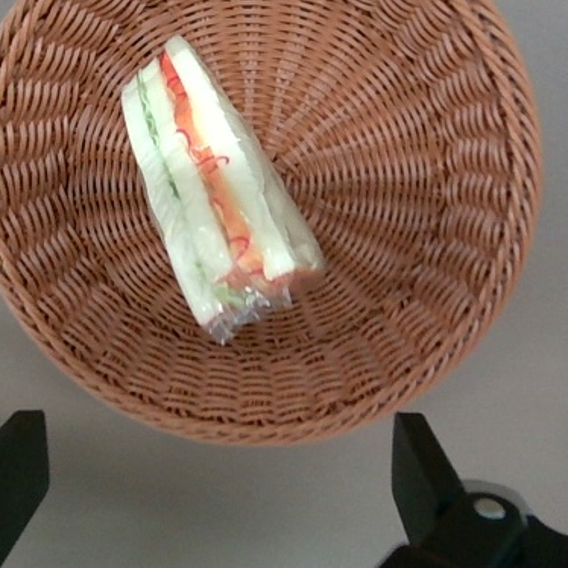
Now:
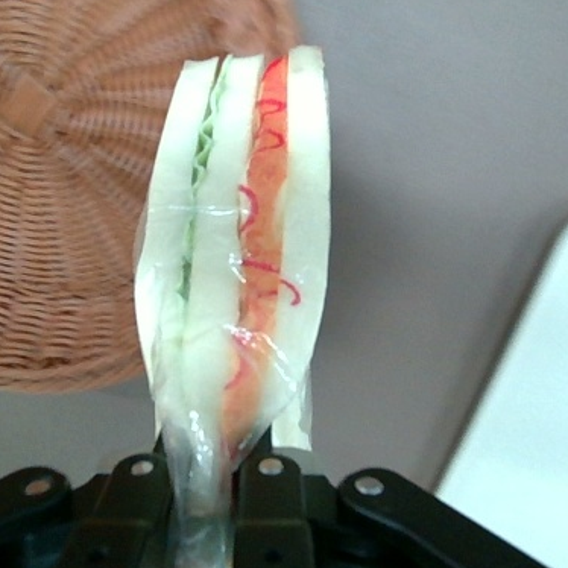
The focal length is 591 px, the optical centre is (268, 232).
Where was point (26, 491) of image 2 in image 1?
on the gripper
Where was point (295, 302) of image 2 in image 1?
moved
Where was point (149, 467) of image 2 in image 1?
on the gripper
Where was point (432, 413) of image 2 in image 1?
out of view
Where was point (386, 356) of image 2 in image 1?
out of view
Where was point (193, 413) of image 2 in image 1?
moved
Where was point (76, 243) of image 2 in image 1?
[314, 293]
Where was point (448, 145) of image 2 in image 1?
out of view
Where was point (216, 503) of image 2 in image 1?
moved
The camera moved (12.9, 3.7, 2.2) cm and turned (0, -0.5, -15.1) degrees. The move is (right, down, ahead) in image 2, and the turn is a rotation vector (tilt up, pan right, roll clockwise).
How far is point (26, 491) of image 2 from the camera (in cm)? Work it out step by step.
Same point in image 1: it moves with the camera, so can't triangulate
Estimated depth ~ 10.6 cm
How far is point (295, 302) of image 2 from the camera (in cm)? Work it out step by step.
Same point in image 1: it moved, so can't triangulate
Estimated depth ~ 14.6 cm
